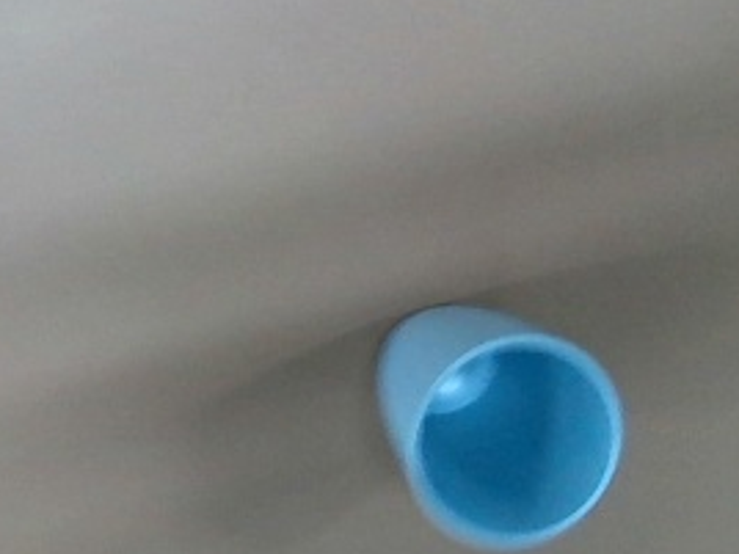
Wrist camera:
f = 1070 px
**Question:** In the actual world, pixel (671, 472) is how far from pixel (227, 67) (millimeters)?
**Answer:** Estimated: 279 mm.

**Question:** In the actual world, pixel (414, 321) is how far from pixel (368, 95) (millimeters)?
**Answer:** Estimated: 100 mm.

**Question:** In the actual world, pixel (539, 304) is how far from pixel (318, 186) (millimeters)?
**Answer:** Estimated: 114 mm.

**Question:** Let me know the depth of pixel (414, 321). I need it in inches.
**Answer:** Pixel (414, 321) sits about 19 in away.

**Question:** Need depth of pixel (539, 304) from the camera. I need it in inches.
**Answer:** Around 20 in.

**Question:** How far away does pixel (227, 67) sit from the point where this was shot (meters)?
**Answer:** It's 0.44 m away.

